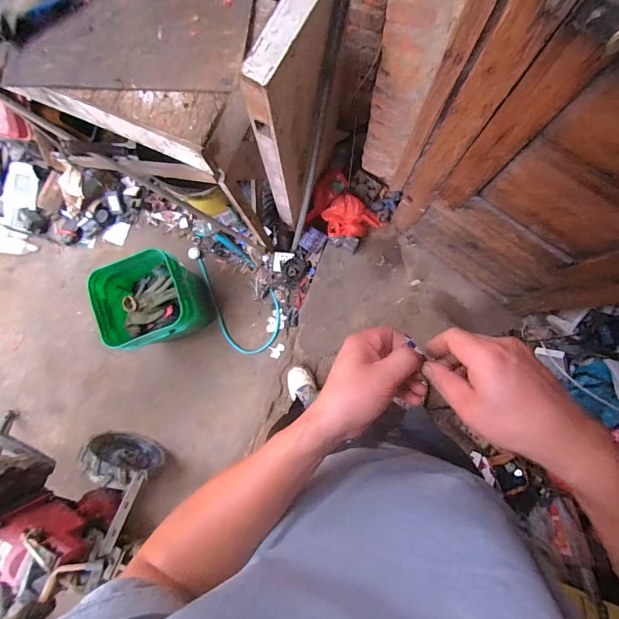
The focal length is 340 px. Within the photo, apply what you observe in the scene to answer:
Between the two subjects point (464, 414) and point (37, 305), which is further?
point (37, 305)

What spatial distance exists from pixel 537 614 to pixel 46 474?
145.7cm

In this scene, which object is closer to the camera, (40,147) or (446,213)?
(446,213)

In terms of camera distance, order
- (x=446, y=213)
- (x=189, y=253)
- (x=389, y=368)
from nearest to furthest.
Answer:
(x=389, y=368)
(x=446, y=213)
(x=189, y=253)

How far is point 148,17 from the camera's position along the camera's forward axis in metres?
0.694

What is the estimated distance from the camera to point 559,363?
1.109 meters

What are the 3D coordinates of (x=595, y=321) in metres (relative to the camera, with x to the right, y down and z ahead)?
(0.879, 0.032, 1.035)

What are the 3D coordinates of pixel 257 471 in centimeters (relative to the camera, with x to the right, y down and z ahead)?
(-4.9, 15.1, 33.6)

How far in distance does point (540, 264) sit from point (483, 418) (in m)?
0.868

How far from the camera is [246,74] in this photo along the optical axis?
561 millimetres

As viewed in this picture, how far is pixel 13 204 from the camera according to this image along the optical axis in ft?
4.978

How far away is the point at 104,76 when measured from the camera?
27.31 inches

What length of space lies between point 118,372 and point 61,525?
57.5 centimetres

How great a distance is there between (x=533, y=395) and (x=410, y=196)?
0.969 m

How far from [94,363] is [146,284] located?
19.36 inches

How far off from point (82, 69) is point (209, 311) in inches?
37.41

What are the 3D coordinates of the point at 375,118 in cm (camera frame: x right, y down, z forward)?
(20.8, -60.6, 102.2)

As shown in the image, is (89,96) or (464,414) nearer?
(464,414)

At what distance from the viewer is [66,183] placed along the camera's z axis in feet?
4.645

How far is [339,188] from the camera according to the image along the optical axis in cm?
134.9

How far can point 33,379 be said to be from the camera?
157.0 centimetres

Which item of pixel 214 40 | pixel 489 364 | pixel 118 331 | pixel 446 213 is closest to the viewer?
pixel 489 364

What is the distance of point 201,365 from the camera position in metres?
1.473
